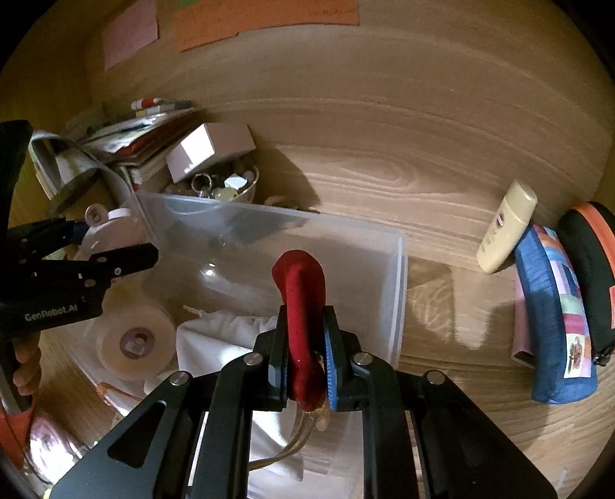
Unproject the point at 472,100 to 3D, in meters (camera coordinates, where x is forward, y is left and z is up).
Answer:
(0.136, -0.149, 0.137)

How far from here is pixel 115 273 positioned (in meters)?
0.111

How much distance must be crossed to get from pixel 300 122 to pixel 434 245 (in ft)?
0.635

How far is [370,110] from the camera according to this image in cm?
18.4

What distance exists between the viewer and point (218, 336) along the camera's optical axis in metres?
0.125

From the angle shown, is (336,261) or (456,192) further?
(456,192)

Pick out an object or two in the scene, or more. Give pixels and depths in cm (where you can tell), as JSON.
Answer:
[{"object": "blue pouch", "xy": [554, 319]}, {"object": "white tape roll", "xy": [135, 338], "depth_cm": 12.2}, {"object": "white drawstring bag", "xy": [227, 342], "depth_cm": 12.2}, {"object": "cream tube", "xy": [507, 227], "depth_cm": 15.8}, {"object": "bin", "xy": [400, 269], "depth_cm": 12.3}, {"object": "red pouch", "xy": [302, 299], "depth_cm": 10.3}]

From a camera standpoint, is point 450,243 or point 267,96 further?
point 450,243

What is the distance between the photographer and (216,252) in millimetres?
231

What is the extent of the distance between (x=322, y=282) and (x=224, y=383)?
2.62 inches

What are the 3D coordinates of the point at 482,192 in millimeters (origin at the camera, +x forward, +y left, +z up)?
(192, -188, 67)

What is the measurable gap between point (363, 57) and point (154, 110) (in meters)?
0.223

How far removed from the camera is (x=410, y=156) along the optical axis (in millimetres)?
202

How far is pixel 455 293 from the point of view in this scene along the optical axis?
7.50 inches

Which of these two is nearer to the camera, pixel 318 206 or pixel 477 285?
pixel 477 285

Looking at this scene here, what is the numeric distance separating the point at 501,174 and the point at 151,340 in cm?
34.0

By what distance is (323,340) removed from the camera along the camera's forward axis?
92 mm

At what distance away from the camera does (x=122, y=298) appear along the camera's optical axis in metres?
0.121
